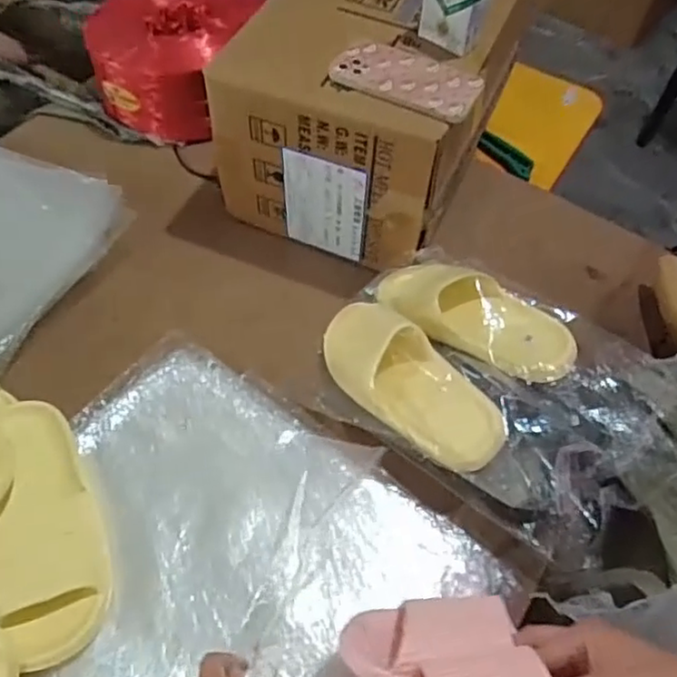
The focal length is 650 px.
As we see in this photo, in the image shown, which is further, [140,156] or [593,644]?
[140,156]

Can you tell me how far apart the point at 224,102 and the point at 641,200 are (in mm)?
1259

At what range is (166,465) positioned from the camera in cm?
68.1

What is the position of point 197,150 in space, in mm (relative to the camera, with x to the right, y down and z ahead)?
(-206, -275, 948)

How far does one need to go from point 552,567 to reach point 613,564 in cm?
9.6

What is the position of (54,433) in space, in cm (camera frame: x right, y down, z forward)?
(-29.1, 9.7, 66.6)

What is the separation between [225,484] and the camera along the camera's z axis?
2.196 ft

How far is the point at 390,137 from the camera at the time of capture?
678 millimetres

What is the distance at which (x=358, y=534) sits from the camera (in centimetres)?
64.5

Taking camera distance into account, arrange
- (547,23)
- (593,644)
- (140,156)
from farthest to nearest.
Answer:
(547,23) → (140,156) → (593,644)

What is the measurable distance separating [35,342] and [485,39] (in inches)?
24.65

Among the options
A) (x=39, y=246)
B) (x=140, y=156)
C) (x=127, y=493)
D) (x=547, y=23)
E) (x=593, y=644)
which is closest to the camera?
(x=593, y=644)

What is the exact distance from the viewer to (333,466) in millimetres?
673

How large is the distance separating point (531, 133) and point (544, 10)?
1.350 m

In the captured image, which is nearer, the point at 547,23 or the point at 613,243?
the point at 613,243

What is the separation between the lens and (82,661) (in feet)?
1.885

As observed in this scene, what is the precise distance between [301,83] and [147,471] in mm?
442

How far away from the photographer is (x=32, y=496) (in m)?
0.619

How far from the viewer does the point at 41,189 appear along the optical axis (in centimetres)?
84.0

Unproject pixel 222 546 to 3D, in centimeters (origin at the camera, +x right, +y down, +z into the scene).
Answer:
(-11.4, 20.5, 63.9)

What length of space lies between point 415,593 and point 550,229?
1.731 feet

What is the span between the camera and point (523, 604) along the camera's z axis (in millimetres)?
662

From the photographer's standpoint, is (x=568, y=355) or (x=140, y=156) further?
(x=140, y=156)
